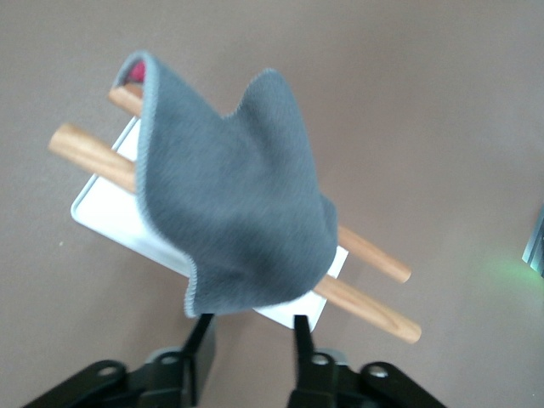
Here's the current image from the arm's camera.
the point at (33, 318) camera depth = 23.5 centimeters
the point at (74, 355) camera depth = 24.3 centimeters
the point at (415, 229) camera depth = 38.1 centimeters
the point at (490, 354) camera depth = 42.3 centimeters
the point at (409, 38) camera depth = 39.0 centimeters
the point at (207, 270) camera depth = 15.0 centimeters
